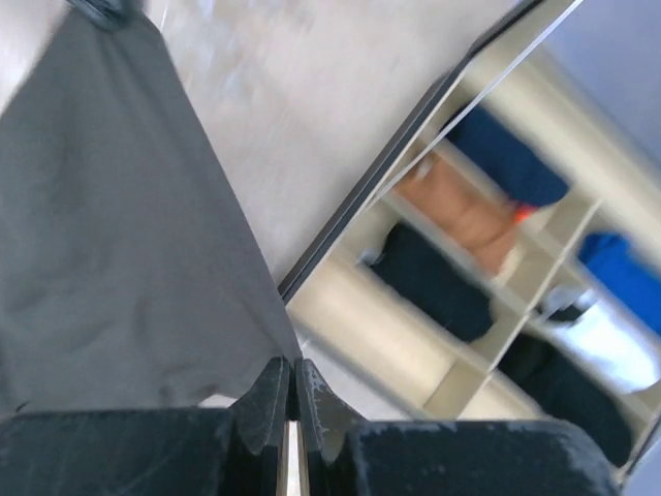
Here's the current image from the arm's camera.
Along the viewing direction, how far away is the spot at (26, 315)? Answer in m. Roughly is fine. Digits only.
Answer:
0.29
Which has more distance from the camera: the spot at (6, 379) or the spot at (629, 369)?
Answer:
spot at (629, 369)
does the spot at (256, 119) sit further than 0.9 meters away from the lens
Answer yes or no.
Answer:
No.
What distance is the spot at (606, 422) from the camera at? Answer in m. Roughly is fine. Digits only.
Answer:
0.39
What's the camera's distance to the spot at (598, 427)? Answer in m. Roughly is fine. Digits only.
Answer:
0.39
